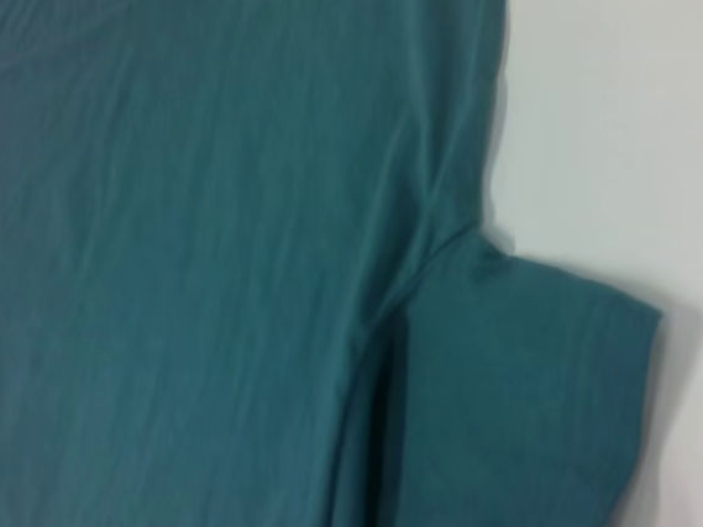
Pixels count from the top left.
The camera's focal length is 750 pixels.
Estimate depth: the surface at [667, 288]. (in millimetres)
approximately 243 millimetres
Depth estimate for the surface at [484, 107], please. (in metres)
approximately 0.306 metres
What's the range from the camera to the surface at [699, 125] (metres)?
approximately 0.255 metres
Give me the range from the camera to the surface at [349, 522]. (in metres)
approximately 0.263 metres
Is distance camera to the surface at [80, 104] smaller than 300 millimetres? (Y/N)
N
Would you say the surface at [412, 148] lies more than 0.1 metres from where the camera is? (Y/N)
Y
